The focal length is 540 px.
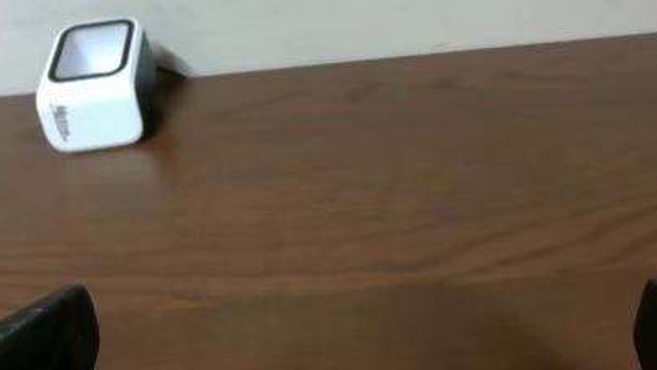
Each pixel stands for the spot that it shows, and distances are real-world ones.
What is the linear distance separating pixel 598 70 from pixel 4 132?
609 mm

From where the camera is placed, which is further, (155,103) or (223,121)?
(155,103)

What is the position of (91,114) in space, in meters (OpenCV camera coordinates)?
(-0.205, -0.062, 0.473)

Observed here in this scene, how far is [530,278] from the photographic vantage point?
317mm

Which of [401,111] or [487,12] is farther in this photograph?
[487,12]

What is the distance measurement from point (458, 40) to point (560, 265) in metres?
0.337

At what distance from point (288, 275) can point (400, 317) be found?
78 millimetres

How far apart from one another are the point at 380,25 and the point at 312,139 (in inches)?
7.15

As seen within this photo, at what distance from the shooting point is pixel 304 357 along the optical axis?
296 mm

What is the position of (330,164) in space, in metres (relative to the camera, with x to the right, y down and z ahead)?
(0.003, -0.018, 0.441)

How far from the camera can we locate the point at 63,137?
48.7cm

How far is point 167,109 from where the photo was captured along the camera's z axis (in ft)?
1.831

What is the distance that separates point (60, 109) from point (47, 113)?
0.041ft

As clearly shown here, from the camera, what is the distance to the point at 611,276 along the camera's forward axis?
0.310 metres

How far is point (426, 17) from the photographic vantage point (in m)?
0.569

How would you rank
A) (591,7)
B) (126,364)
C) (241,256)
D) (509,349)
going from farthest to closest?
1. (591,7)
2. (241,256)
3. (126,364)
4. (509,349)

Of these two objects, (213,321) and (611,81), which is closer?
(213,321)

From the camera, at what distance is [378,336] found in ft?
0.984

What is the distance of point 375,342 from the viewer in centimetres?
29.7

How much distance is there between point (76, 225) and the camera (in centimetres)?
41.8

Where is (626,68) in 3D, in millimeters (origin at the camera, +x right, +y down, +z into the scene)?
(302, -117, 515)

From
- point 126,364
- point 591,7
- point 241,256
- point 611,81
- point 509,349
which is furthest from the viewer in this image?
point 591,7

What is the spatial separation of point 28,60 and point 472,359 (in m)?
0.572
